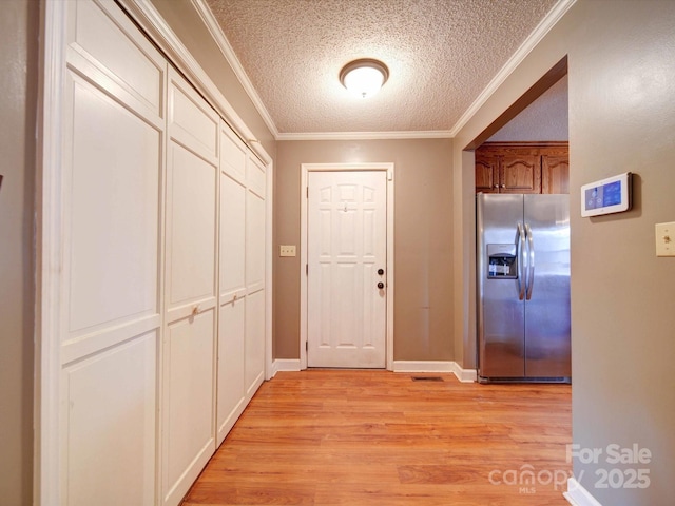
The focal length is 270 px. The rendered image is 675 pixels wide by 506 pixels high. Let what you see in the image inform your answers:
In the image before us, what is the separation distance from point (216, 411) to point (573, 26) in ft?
9.01

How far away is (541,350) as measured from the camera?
7.99 feet

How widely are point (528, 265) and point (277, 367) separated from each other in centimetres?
259

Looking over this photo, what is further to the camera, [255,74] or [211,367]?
[255,74]

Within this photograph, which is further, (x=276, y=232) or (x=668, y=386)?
(x=276, y=232)

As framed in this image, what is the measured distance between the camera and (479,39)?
1570mm

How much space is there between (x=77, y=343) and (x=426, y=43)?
2.14 m

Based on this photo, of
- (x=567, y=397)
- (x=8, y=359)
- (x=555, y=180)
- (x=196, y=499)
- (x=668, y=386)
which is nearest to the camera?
(x=8, y=359)

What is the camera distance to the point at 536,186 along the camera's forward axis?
9.83 ft

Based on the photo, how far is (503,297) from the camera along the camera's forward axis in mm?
2457

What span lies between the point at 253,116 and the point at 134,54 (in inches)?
49.1

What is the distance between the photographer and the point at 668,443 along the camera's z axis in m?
0.91

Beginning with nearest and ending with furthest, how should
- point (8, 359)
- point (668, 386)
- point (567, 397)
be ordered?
point (8, 359)
point (668, 386)
point (567, 397)

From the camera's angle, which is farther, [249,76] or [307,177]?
[307,177]

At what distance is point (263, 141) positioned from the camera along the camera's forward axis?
7.75 ft

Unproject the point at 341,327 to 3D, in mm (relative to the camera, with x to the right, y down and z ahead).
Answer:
(39, 786, 2812)

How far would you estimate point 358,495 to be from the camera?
1312mm

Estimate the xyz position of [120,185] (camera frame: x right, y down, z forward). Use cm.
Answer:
(-73, -23, 90)

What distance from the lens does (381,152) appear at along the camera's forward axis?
9.12 feet

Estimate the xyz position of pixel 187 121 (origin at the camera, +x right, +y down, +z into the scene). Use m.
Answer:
(-0.71, -0.62, 1.26)

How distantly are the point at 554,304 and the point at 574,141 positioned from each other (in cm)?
172

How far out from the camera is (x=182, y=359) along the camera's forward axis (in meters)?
1.24

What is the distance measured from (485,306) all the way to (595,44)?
6.35 feet
